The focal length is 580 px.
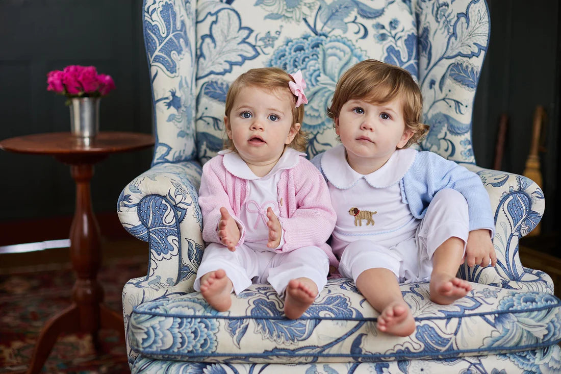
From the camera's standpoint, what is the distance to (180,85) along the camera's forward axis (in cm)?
168

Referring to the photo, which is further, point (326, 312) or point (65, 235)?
point (65, 235)

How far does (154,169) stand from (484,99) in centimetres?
207

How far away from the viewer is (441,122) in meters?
1.80

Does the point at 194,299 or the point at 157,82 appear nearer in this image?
the point at 194,299

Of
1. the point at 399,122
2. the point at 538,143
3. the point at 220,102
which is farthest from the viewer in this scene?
the point at 538,143

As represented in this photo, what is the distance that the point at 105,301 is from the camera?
238 cm

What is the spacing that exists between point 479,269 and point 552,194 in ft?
6.03

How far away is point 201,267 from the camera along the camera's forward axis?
1294 millimetres

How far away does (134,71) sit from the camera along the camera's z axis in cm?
314

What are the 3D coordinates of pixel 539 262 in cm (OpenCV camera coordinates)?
(113, 33, 254)

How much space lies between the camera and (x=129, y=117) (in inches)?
125

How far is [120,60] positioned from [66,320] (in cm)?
162

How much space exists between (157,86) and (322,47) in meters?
0.55

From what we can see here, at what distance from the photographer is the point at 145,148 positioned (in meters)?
2.06

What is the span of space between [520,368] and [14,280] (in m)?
2.19

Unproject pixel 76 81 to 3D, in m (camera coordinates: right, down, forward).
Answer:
(-0.72, -0.37, 2.04)

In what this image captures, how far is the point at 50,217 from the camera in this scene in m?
3.12

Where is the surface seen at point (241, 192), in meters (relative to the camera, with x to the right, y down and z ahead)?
(-0.10, 0.01, 1.51)

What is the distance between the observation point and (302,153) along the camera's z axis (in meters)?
1.56

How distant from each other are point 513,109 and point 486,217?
6.09 feet

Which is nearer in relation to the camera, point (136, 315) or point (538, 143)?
point (136, 315)

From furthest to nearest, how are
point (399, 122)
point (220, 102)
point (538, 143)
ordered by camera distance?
point (538, 143) > point (220, 102) > point (399, 122)
